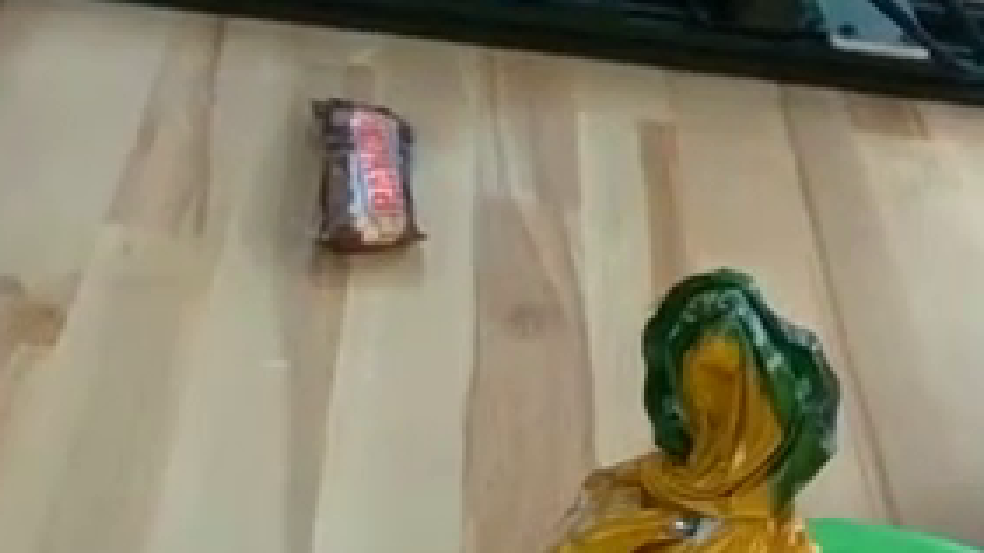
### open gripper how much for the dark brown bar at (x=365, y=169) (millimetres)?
Maybe 34 millimetres.

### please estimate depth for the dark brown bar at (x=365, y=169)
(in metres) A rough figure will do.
Its depth is about 0.42 metres.

